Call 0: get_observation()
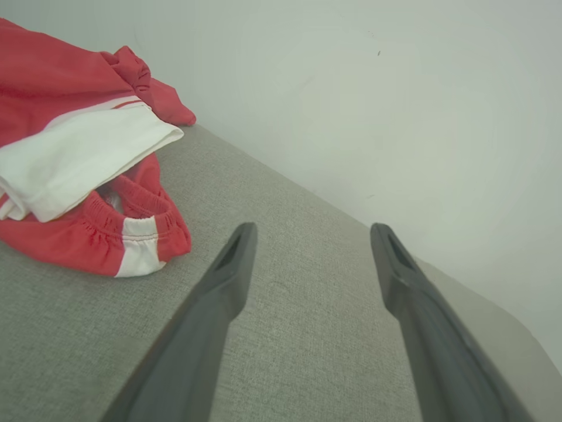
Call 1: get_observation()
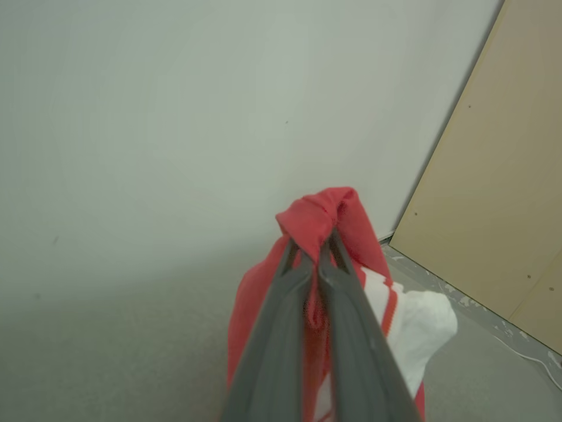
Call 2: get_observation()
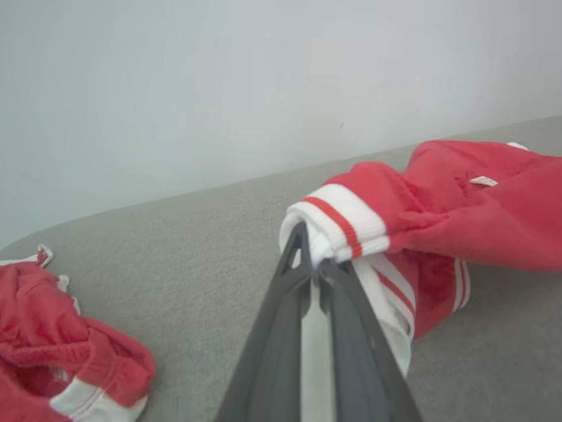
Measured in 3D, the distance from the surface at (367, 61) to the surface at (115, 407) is 0.623 m.
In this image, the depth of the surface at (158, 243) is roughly 0.315 m.
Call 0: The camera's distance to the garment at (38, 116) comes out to 0.224 m.
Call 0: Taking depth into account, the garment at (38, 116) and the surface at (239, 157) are 0.257 m apart.
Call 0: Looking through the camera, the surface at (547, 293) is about 0.784 m away.
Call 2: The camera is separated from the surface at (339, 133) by 0.612 m.
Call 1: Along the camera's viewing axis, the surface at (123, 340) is 0.304 m out.
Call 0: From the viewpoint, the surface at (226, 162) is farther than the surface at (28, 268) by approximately 0.221 m.
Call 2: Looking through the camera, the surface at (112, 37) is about 0.465 m away.
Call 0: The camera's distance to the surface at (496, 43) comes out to 0.507 m.
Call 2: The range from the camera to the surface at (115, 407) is 0.153 m.
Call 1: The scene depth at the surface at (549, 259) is 0.764 m.
